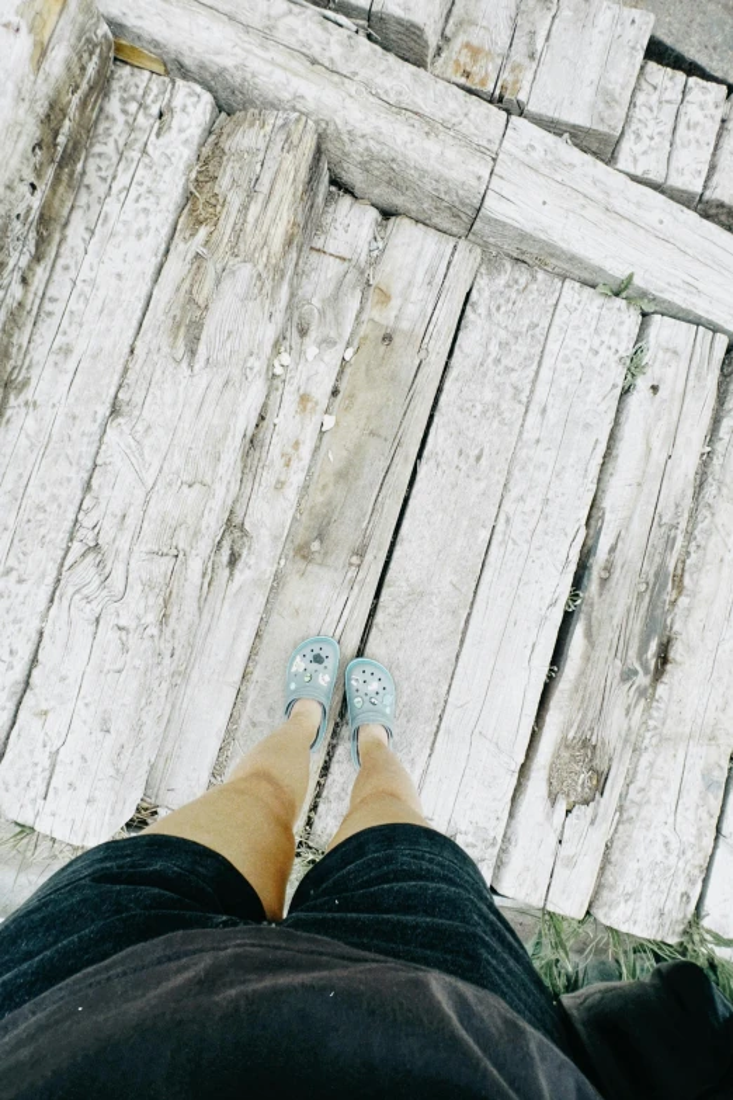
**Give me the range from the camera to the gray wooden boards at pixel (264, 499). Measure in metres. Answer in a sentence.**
The image puts the gray wooden boards at pixel (264, 499) at a depth of 1.53 meters.

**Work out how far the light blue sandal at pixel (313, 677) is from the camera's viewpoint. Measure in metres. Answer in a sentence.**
The range from the camera to the light blue sandal at pixel (313, 677) is 1.54 meters.

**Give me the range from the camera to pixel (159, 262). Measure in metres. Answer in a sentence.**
The estimated depth of pixel (159, 262) from the camera is 1.42 meters.

